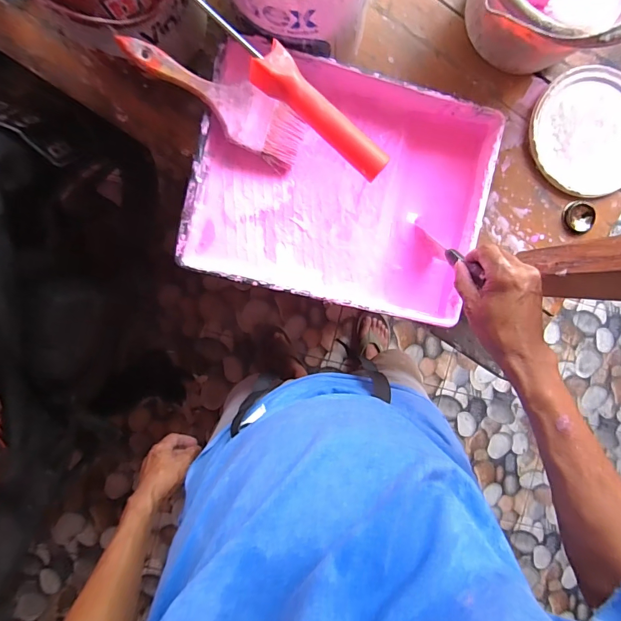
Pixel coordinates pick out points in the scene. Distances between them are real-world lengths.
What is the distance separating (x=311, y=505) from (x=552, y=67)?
0.663 metres

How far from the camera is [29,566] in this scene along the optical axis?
1420mm

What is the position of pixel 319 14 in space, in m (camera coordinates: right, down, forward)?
(0.013, -0.313, 0.419)

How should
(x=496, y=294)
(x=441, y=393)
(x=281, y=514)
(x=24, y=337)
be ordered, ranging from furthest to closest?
(x=441, y=393)
(x=24, y=337)
(x=496, y=294)
(x=281, y=514)

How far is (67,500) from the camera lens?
1407mm

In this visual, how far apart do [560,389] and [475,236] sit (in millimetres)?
231

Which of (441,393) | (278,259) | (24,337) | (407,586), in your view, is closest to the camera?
(407,586)

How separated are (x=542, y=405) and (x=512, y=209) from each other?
34.9 cm

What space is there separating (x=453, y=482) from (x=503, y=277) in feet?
0.595

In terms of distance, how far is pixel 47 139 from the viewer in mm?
703

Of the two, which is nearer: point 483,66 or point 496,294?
point 496,294

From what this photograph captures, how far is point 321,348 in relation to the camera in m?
1.345

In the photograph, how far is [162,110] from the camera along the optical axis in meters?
0.572

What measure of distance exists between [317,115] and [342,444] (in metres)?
0.280

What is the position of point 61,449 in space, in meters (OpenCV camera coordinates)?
(-0.587, 0.332, 1.025)

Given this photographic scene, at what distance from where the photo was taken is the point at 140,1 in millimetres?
434

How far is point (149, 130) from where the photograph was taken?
57.8 cm

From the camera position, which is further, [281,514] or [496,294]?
[496,294]

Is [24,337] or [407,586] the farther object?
[24,337]

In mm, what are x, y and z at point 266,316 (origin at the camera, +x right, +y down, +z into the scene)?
(-139, 21, 1347)

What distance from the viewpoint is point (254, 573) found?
0.252 metres

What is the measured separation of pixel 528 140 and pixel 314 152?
1.052 feet

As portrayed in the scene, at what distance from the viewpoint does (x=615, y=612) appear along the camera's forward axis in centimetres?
27.4
